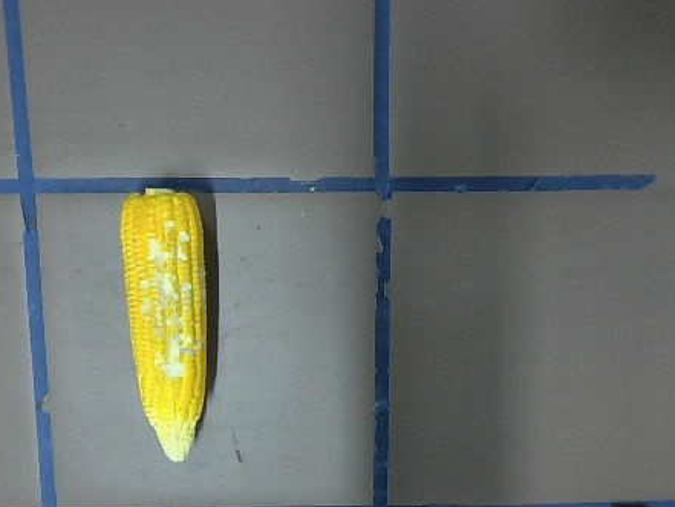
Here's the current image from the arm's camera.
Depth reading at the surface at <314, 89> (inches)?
18.4 inches
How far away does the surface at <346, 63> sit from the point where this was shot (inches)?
18.4 inches
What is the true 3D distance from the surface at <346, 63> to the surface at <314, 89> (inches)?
1.1 inches
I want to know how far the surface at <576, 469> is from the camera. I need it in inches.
20.3 inches
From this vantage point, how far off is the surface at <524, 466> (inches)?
20.2 inches
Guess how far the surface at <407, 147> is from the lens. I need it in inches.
18.7 inches
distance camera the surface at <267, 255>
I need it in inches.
19.1 inches
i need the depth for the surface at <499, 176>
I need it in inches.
18.9 inches
